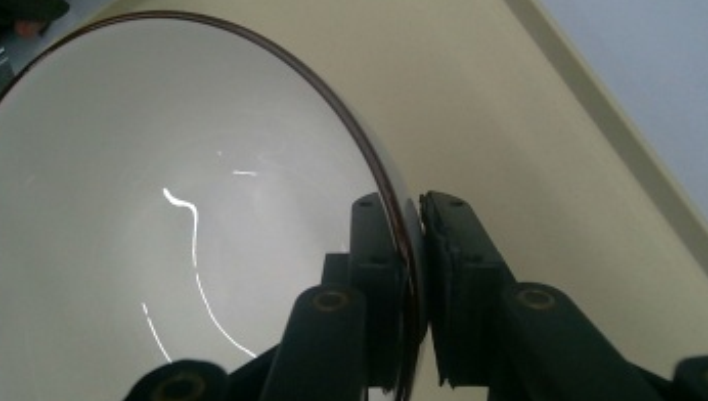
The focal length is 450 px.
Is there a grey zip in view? No
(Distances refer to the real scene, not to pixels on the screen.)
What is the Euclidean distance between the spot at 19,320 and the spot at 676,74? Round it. 27cm
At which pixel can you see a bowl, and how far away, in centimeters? 142,260, 15cm
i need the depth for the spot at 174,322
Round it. 15cm
